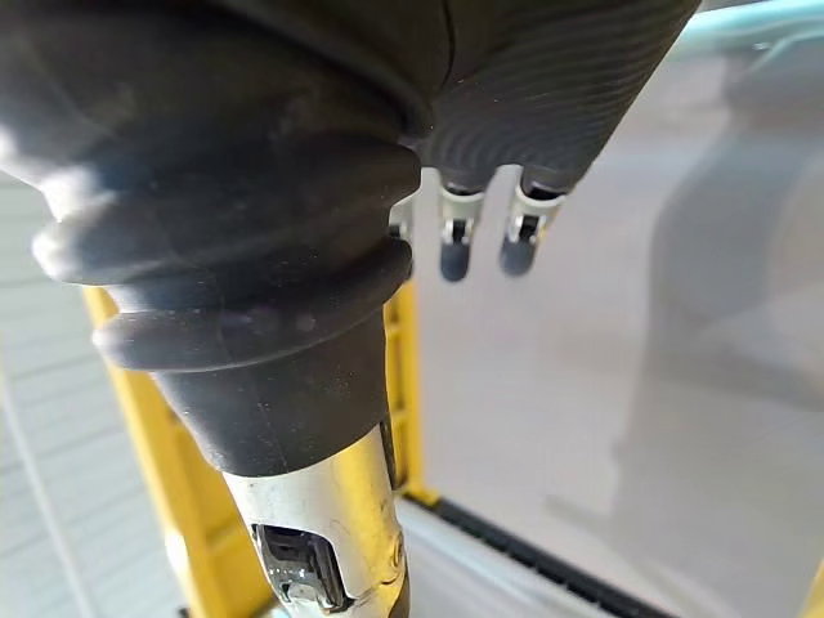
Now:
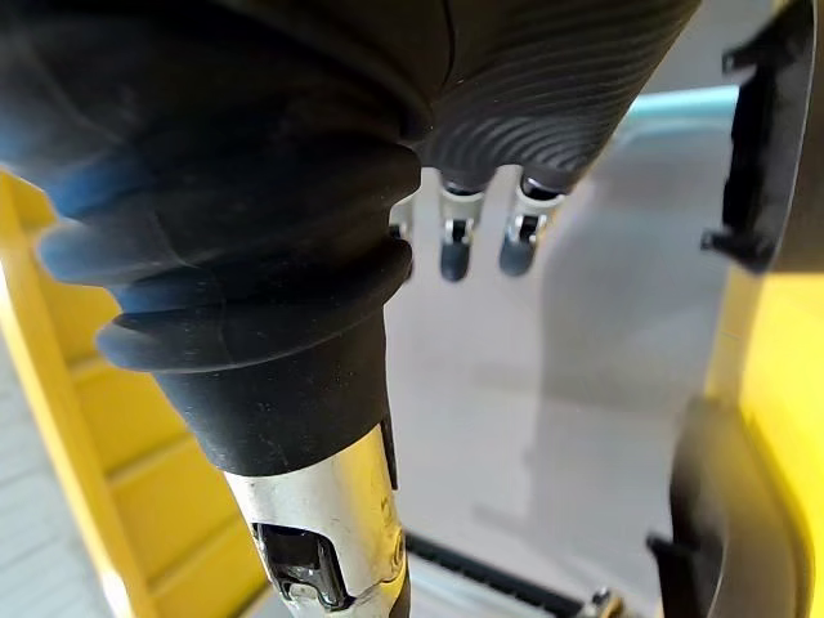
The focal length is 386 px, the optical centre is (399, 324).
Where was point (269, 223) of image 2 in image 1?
on the gripper
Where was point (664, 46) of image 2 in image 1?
on the gripper
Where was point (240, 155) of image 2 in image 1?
on the gripper
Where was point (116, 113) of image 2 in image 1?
on the gripper
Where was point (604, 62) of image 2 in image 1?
on the gripper
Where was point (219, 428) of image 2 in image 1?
on the gripper
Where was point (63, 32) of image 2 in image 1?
on the gripper
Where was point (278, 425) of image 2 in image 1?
on the gripper
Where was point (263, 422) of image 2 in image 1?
on the gripper
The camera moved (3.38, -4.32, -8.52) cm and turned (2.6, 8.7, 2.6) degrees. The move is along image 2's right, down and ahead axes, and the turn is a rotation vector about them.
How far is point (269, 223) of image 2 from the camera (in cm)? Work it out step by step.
In image 1: it moves with the camera, so can't triangulate
Depth by eye ≈ 5.5 cm
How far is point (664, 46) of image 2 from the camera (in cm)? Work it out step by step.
In image 1: it moves with the camera, so can't triangulate
Depth by eye ≈ 7.0 cm
